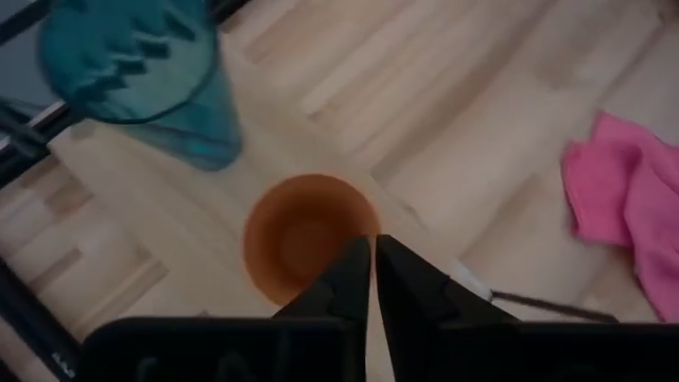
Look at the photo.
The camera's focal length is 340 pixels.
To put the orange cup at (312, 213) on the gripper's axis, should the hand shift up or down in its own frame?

down

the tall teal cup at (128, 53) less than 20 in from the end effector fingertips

yes

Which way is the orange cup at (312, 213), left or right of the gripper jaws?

left

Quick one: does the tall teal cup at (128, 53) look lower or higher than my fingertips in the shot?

higher

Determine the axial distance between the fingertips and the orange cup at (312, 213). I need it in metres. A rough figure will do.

0.10 m

